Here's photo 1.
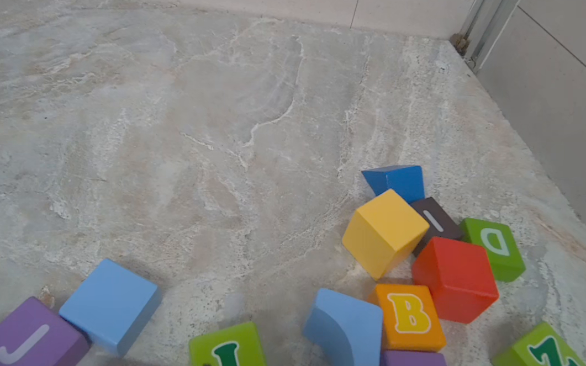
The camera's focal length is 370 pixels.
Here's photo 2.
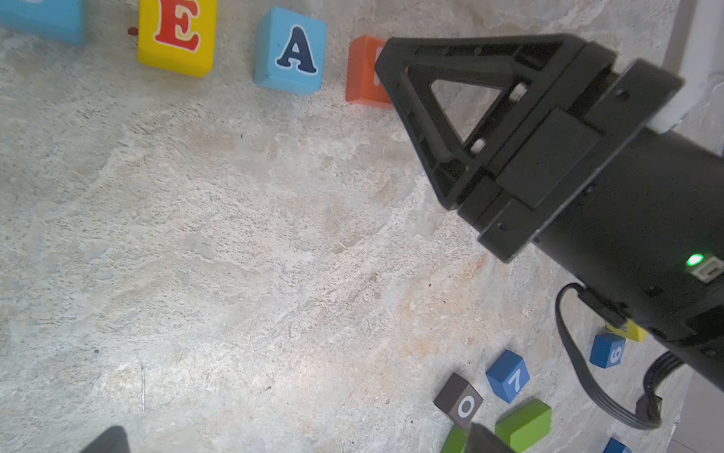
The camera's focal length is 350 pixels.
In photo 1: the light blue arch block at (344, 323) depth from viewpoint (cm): 15.9
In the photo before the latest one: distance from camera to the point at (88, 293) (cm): 16.3
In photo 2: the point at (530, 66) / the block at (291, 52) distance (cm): 9.7
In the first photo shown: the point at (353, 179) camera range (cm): 26.3
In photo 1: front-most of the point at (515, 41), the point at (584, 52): point at (584, 52)
